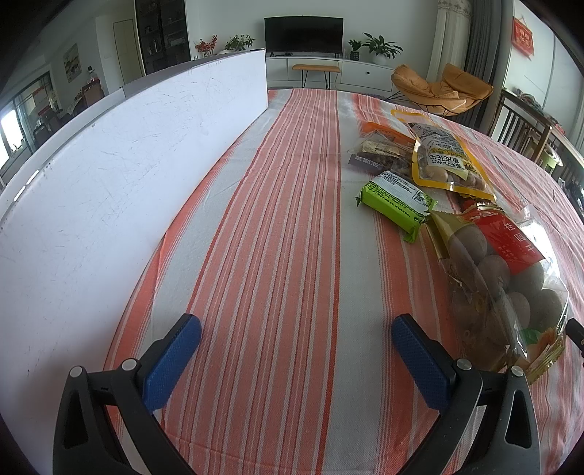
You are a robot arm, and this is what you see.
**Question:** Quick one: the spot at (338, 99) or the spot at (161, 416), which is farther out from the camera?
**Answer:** spot at (338, 99)

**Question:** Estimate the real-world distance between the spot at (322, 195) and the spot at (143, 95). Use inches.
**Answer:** 5.7

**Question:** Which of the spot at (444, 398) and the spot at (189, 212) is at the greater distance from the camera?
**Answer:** spot at (189, 212)

